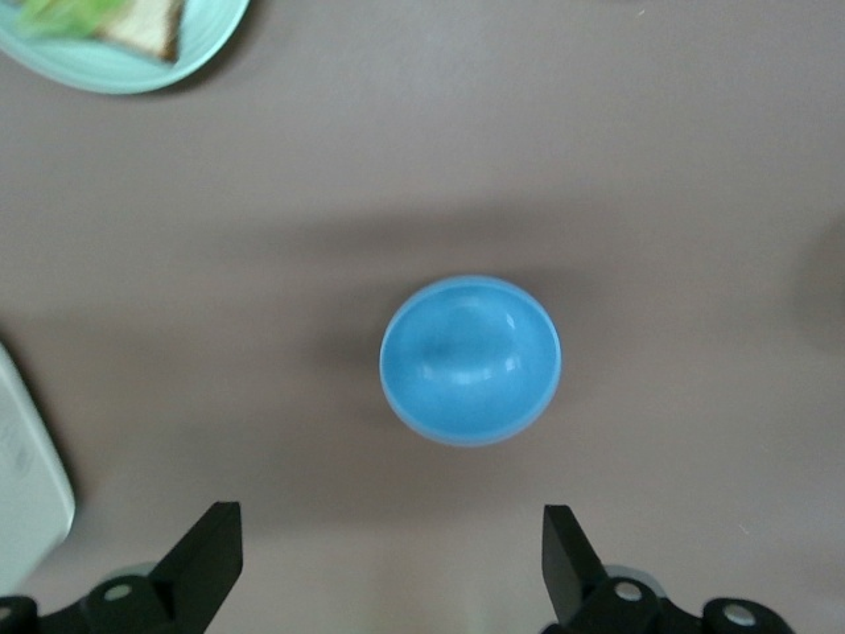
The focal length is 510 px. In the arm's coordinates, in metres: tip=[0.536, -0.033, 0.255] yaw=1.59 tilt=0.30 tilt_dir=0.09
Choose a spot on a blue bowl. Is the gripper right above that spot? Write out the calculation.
Blue bowl: pixel (470, 363)
Going straight down, the gripper lands at: (405, 276)
Error right in the image: about 0.051 m
Error up in the image: about -0.071 m
Image right, in the arm's axes = (cos(yaw), sin(yaw)) = (cos(1.59), sin(1.59)) = (-0.019, 1.000)
Image up, in the arm's axes = (-sin(yaw), cos(yaw)) = (-1.000, -0.019)
Move = error right * image right + error up * image up = 0.051 * (-0.019, 1.000) + (-0.071) * (-1.000, -0.019) = (0.070, 0.052) m
Target = tip + move = (0.536, -0.033) + (0.070, 0.052) = (0.606, 0.019) m
Distance to move = sqrt(0.070^2 + 0.052^2) = 0.087 m
Lined up (within 0.02 m)? 0.087 >= 0.02, so no
